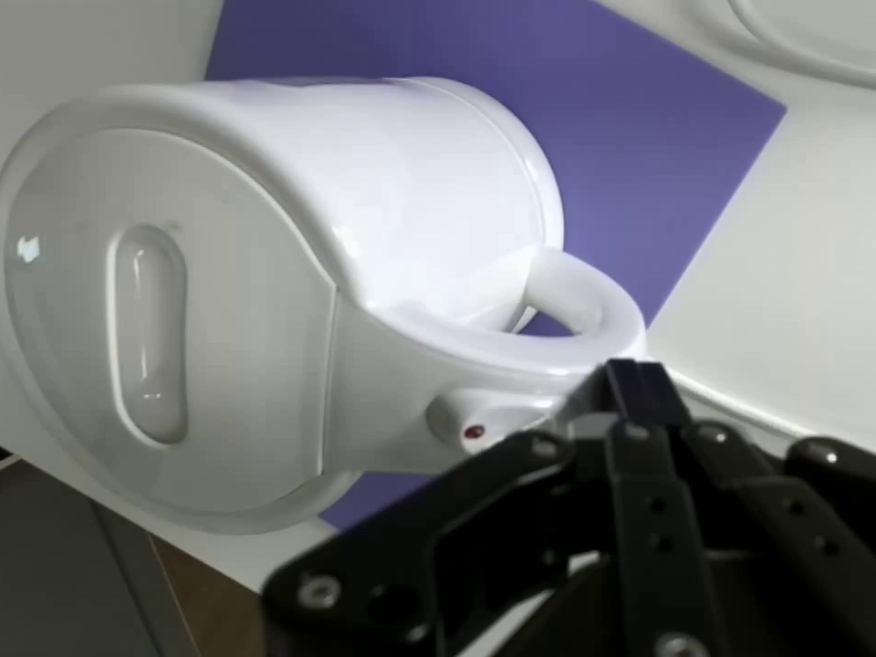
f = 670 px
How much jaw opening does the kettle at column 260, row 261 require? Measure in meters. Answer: 0.107 meters
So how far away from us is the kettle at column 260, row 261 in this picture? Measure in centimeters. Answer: 15.6 centimeters
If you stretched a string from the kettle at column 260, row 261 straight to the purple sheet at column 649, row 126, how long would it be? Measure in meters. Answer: 0.194 meters
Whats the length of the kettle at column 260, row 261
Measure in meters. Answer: 0.207 meters
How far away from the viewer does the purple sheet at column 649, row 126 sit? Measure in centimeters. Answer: 29.2 centimeters
